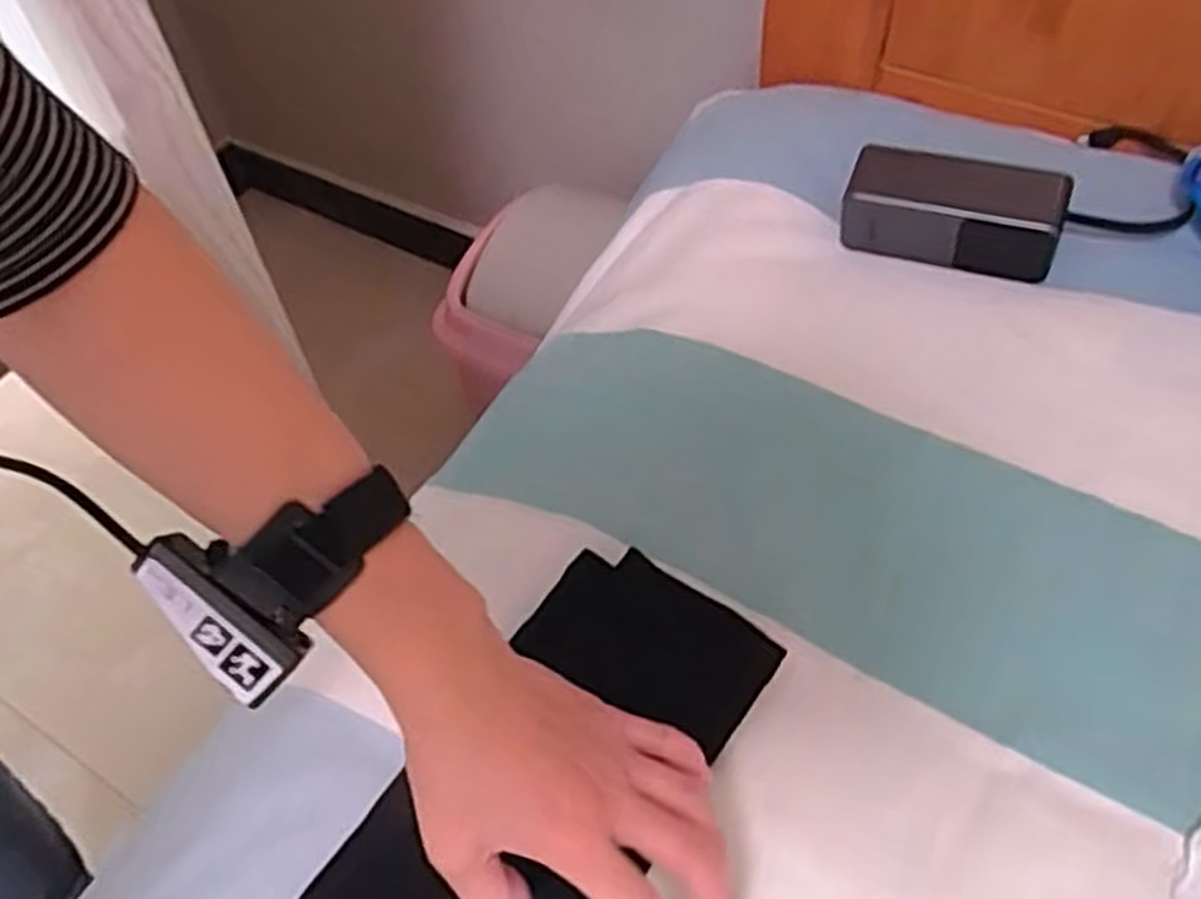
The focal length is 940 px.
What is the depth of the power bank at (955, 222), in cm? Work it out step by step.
Edges: (845, 191), (1063, 230)
Actual size ≈ 14.2 cm
Size in the image = √((1063 - 845)² + (230 - 191)²) = 221 px
Distance = focal length · actual size / size in the image = 940 · 14.2 / 221 = 60.4 cm
